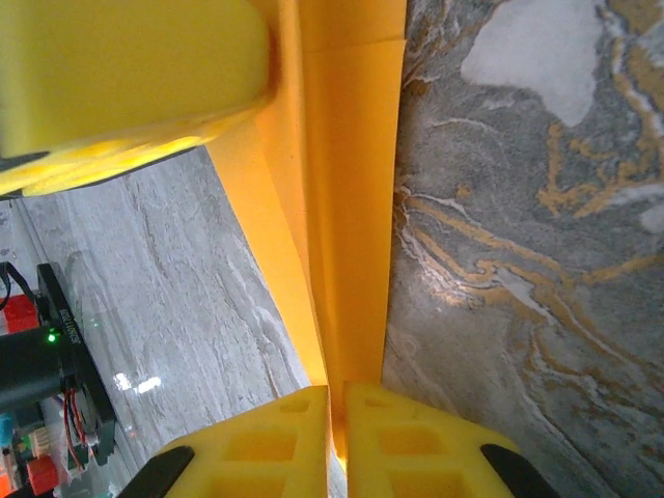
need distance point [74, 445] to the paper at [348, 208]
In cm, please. Straight line: 41.2cm.
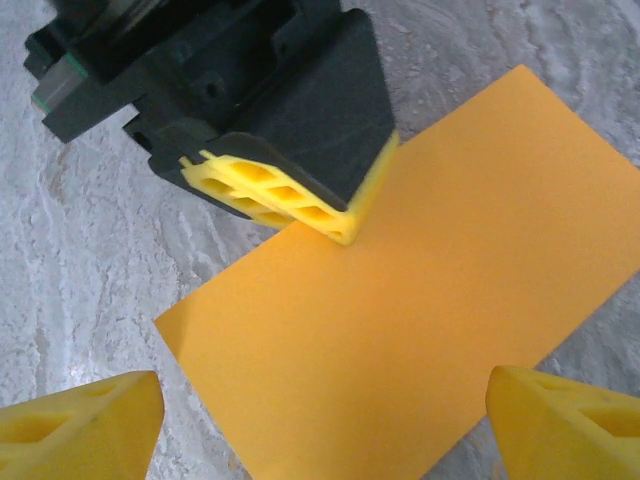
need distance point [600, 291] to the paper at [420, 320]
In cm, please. Straight line: 7.2cm.
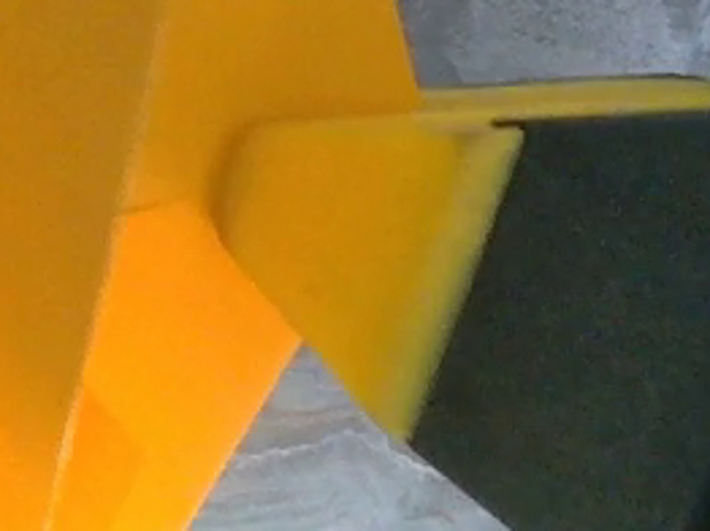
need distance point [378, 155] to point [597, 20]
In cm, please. Straight line: 12.9cm.
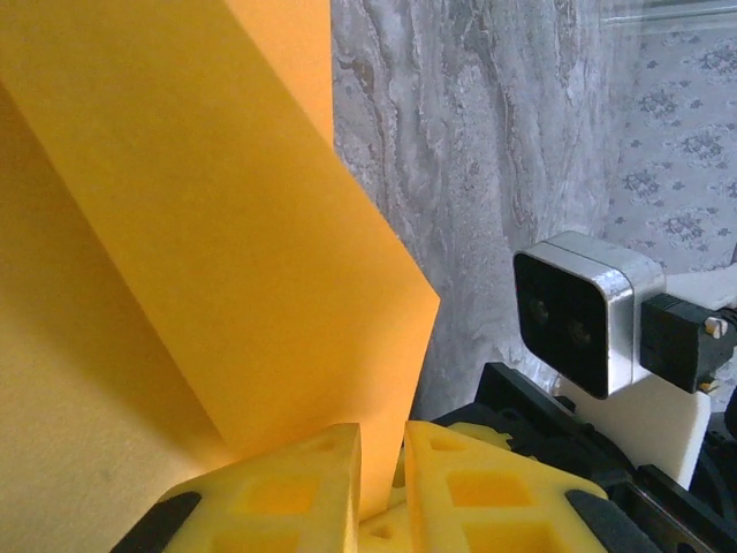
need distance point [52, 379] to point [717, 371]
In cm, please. Straight line: 15.5cm.
